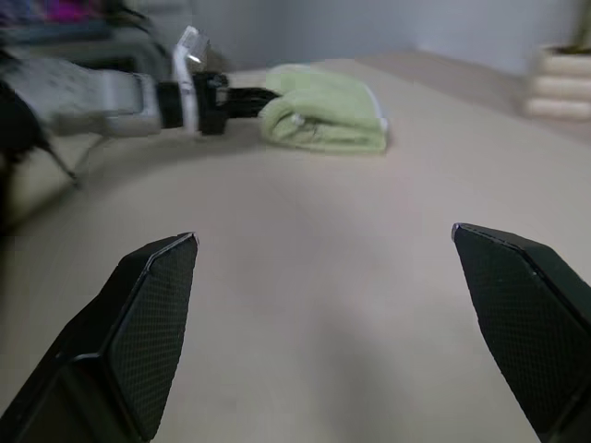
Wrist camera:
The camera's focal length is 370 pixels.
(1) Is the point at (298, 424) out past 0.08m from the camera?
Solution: yes
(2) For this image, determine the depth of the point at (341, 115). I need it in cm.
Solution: 40.4cm
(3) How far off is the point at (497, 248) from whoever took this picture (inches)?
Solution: 3.2in
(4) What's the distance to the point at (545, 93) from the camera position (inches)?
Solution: 18.6in
